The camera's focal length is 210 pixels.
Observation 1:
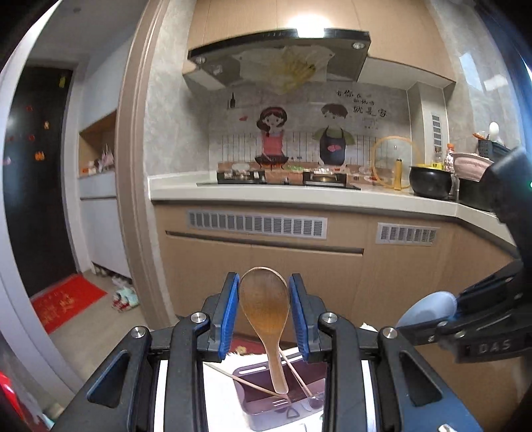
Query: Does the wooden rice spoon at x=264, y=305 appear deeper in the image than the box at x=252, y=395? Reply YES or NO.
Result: NO
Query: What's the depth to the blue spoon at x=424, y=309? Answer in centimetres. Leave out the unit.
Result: 11.6
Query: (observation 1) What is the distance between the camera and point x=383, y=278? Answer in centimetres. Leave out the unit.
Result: 70.9
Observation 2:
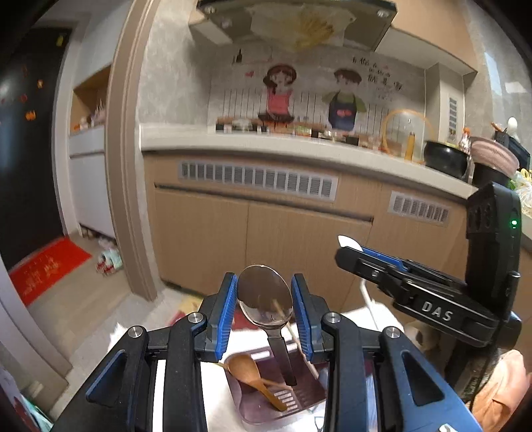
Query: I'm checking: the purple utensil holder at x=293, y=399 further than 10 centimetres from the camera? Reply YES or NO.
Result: YES
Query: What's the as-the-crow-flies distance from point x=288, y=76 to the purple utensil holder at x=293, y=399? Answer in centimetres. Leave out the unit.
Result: 137.0
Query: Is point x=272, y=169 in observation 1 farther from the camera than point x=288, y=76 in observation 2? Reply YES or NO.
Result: YES
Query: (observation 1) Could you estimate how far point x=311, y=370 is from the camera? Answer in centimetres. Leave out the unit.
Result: 30.0
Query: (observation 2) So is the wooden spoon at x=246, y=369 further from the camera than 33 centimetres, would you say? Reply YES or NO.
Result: NO
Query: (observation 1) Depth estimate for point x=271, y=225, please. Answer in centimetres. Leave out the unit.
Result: 77.2
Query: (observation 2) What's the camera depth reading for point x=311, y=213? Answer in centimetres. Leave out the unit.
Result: 68.0
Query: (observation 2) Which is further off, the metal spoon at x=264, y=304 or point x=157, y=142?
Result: point x=157, y=142
